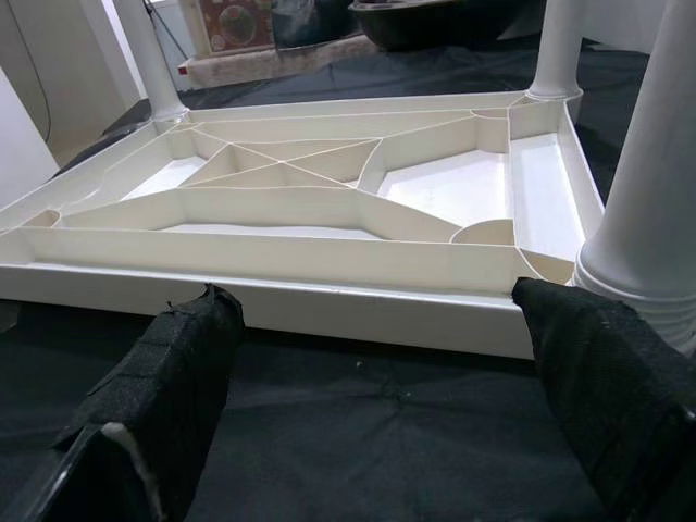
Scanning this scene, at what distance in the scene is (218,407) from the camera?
8.7 centimetres

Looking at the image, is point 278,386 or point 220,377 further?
point 278,386

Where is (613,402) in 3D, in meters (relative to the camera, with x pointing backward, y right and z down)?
(-0.069, 0.040, 0.022)

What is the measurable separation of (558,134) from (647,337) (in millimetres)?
438

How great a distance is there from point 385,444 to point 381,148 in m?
0.299

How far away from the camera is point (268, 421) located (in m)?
0.222

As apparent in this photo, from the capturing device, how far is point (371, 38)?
94.1cm

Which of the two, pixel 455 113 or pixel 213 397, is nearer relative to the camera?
pixel 213 397

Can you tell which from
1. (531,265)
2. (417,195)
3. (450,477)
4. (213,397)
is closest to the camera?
(213,397)

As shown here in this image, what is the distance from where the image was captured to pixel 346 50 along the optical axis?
3.791ft

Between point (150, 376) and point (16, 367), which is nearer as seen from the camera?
point (150, 376)

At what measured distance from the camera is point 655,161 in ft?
0.524

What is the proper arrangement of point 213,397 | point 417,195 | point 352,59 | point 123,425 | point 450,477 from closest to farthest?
point 123,425 < point 213,397 < point 450,477 < point 417,195 < point 352,59

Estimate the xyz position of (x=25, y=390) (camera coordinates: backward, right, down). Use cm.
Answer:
(-26.2, -19.2, 7.5)

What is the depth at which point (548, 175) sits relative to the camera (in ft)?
1.271

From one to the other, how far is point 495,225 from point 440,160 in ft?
0.627

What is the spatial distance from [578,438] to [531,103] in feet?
1.527

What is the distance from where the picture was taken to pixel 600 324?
0.074 m

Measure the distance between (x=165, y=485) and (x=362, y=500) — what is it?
0.137 metres

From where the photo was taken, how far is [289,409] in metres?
0.226

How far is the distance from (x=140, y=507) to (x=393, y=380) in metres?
0.181

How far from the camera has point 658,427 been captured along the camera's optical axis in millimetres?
60

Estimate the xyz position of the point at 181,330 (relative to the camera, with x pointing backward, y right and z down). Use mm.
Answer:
(-77, -30, 11)
